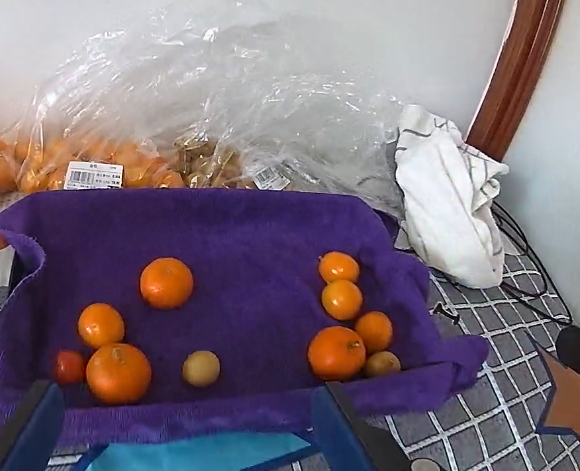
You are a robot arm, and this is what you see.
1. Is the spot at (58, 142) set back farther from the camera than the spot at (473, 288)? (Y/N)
N
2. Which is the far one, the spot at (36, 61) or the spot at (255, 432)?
the spot at (36, 61)
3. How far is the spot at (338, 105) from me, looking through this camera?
44.8 cm
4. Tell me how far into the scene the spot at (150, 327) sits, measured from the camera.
27.6 cm
